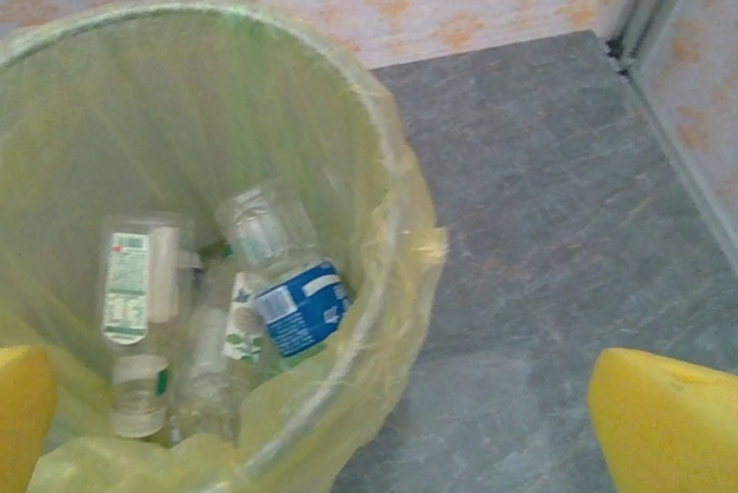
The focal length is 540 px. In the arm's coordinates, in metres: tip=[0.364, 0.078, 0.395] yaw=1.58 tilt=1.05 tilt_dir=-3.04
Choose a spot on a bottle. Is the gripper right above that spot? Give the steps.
Bottle: pixel (301, 294)
Spot straight below the gripper: (372, 452)
Error right in the picture ≈ -0.051 m
Error up in the picture ≈ 0.109 m
Picture right, in the arm's axes = (cos(yaw), sin(yaw)) = (cos(1.58), sin(1.58)) = (-0.009, 1.000)
Picture up, in the arm's axes = (-sin(yaw), cos(yaw)) = (-1.000, -0.009)
Move = error right * picture right + error up * picture up = -0.051 * (-0.009, 1.000) + 0.109 * (-1.000, -0.009) = (-0.109, -0.052) m
New position = tip + move = (0.364, 0.078) + (-0.109, -0.052) = (0.255, 0.026) m
Distance to move = sqrt((-0.109)^2 + (-0.052)^2) = 0.121 m
Lined up (within 0.02 m)? 0.121 >= 0.02, so no
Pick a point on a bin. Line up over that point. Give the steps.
Bin: pixel (163, 104)
Spot straight below the gripper: (372, 452)
Error right in the picture ≈ -0.127 m
Error up in the picture ≈ 0.207 m
Picture right, in the arm's axes = (cos(yaw), sin(yaw)) = (cos(1.58), sin(1.58)) = (-0.009, 1.000)
Picture up, in the arm's axes = (-sin(yaw), cos(yaw)) = (-1.000, -0.009)
Move = error right * picture right + error up * picture up = -0.127 * (-0.009, 1.000) + 0.207 * (-1.000, -0.009) = (-0.206, -0.129) m
New position = tip + move = (0.364, 0.078) + (-0.206, -0.129) = (0.158, -0.051) m
Distance to move = sqrt((-0.206)^2 + (-0.129)^2) = 0.243 m
Lined up to begin with (within 0.02 m)? 0.243 >= 0.02, so no
